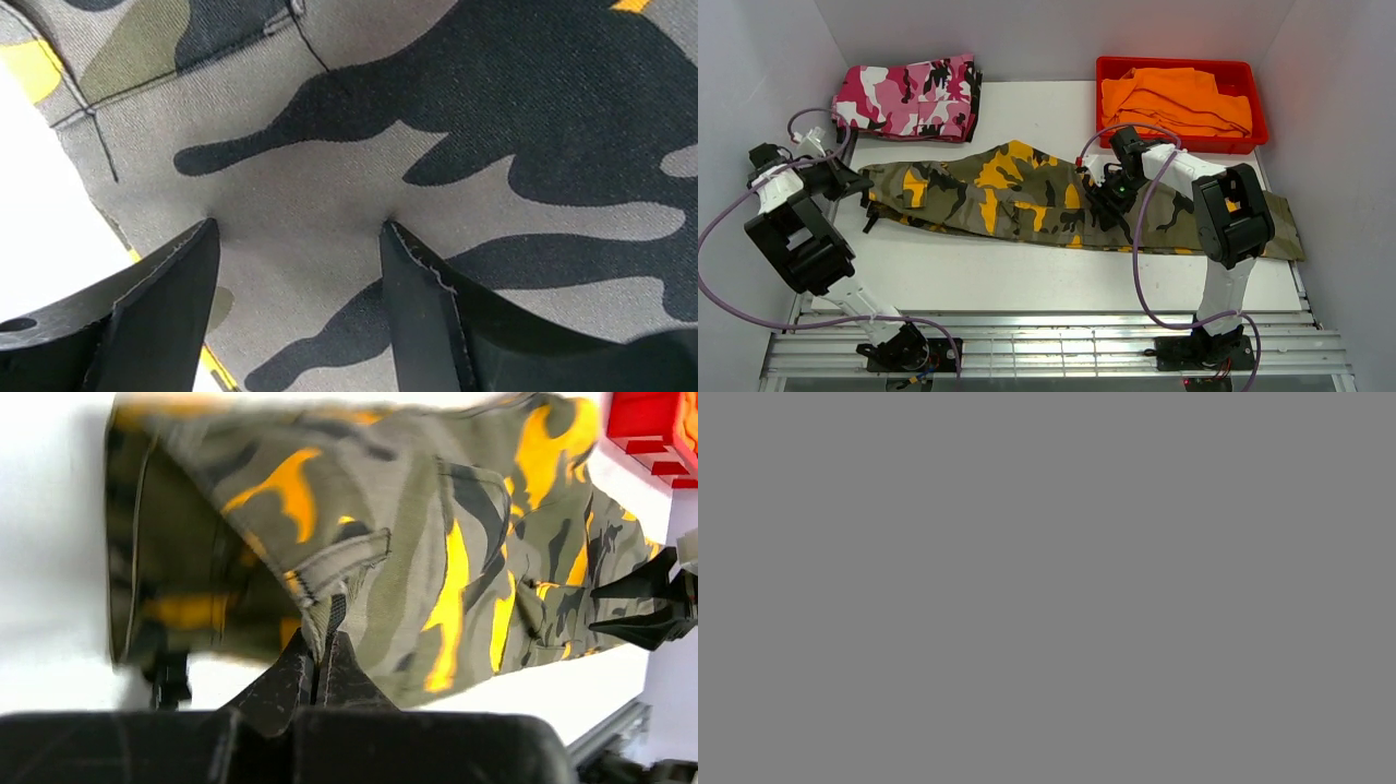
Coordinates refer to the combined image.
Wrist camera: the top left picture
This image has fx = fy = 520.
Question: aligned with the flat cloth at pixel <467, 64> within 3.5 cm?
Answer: no

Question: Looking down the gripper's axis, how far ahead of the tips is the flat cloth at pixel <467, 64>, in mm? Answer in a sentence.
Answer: Moving straight along its axis, the tool tip reaches the level of the flat cloth at pixel <467, 64> after 10 mm.

